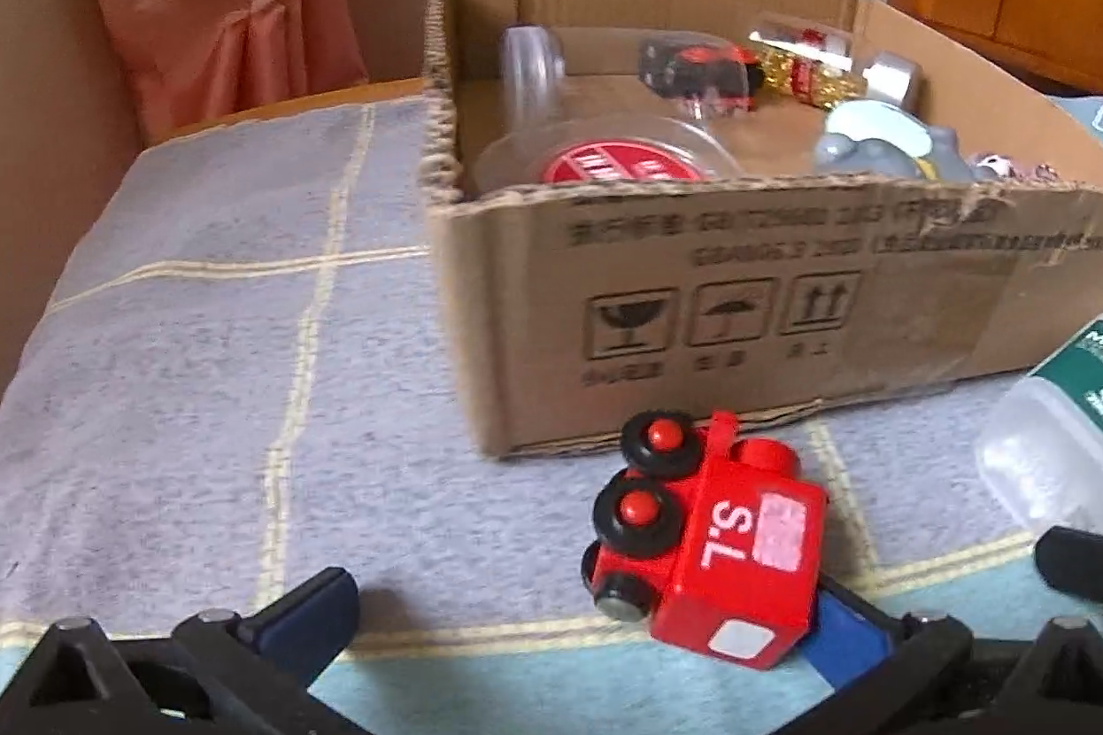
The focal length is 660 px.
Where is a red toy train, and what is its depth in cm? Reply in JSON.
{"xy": [710, 525], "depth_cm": 13.2}
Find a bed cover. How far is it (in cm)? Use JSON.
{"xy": [227, 413], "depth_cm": 18.4}
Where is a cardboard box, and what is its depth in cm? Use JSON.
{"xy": [783, 293], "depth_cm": 14.6}
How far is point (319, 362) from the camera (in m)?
0.199
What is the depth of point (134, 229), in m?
0.251
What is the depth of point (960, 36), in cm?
60.4
